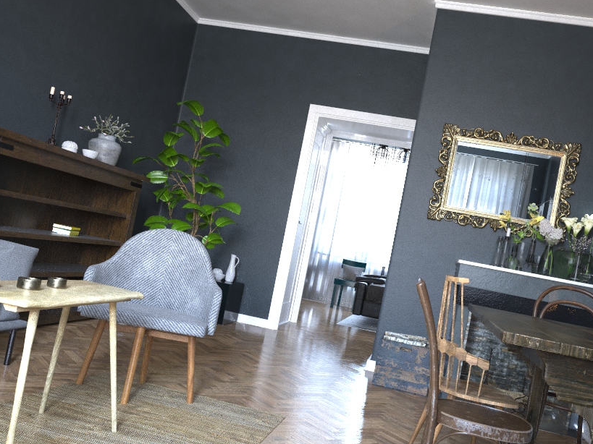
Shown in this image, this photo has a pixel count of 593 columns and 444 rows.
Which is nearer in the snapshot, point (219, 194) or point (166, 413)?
point (166, 413)

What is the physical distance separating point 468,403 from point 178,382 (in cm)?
173

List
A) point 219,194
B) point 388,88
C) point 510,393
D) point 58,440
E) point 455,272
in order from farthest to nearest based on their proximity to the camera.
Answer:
point 388,88
point 219,194
point 455,272
point 510,393
point 58,440

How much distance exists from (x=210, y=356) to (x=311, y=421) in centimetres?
135

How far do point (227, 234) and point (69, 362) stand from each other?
316 centimetres

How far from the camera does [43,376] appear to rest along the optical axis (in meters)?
3.13

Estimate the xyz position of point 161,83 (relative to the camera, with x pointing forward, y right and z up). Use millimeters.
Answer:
(6249, -1294, 1335)

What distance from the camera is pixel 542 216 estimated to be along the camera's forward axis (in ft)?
15.5

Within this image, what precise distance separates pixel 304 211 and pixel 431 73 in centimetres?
241

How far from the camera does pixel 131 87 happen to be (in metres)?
5.70

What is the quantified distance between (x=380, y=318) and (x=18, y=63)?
315 cm

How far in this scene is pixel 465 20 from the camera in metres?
5.09

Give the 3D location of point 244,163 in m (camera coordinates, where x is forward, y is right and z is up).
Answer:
(6.57, -0.53, 0.59)

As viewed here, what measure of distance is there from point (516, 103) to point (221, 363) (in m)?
2.98

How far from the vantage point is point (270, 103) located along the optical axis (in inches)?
258

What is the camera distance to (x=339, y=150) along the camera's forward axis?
36.1 ft

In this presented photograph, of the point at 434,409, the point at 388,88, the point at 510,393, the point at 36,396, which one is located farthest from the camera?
the point at 388,88

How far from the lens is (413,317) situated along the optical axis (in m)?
4.99

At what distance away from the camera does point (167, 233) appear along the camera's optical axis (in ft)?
11.1

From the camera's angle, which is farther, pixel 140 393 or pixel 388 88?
pixel 388 88

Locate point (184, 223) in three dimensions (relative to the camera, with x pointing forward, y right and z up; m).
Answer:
(5.35, -0.93, -0.01)

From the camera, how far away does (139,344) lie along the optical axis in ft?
9.71

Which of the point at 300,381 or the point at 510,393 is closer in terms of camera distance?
the point at 300,381
